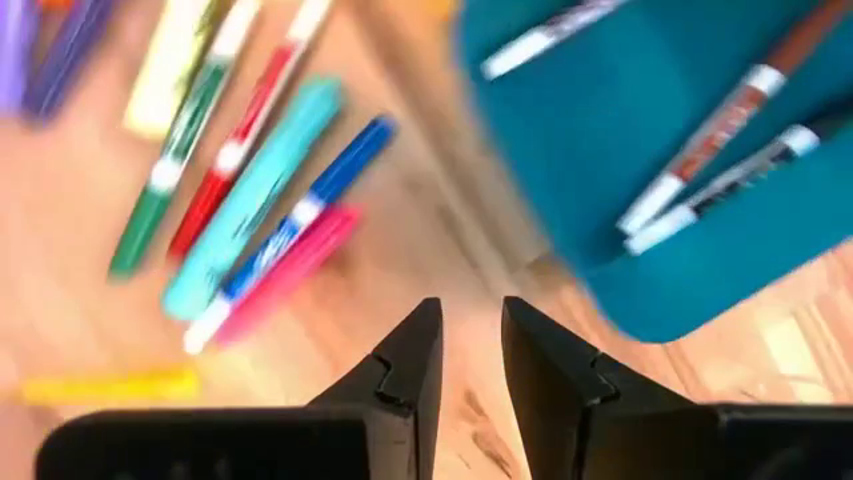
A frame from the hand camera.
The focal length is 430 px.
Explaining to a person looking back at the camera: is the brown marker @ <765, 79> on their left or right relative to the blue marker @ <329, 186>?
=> left
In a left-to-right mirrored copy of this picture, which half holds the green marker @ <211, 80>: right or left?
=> right
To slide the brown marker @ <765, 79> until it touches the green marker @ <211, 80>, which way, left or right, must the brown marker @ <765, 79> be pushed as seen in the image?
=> left
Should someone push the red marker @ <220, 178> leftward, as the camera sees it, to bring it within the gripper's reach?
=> no
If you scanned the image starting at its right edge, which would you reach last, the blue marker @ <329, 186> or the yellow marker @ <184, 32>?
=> the yellow marker
